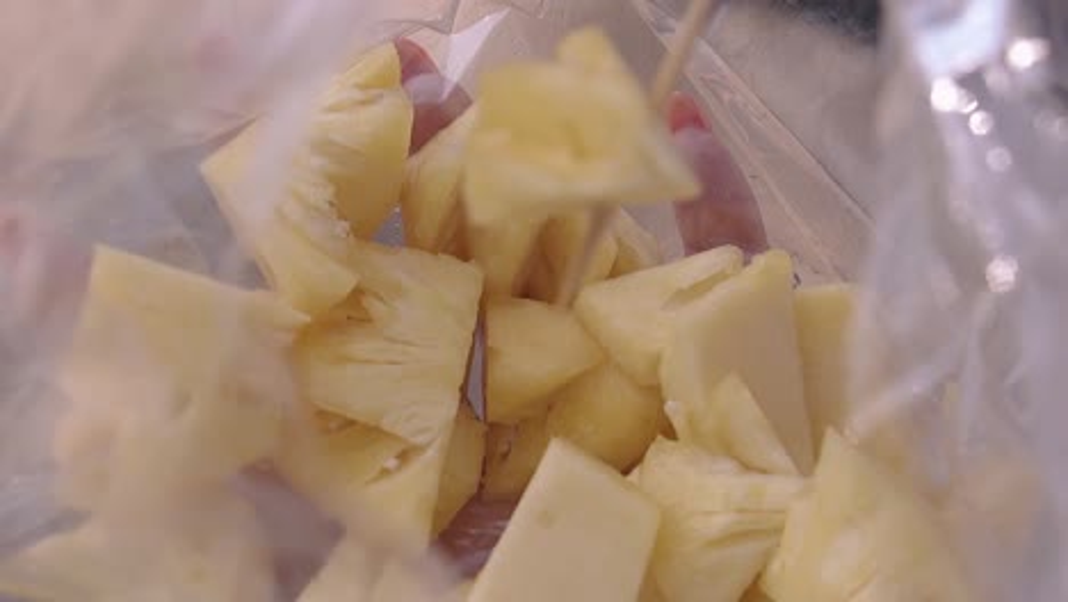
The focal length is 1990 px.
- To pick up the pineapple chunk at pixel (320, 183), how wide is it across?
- 2.9 cm
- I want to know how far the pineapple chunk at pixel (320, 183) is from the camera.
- 34.4 cm
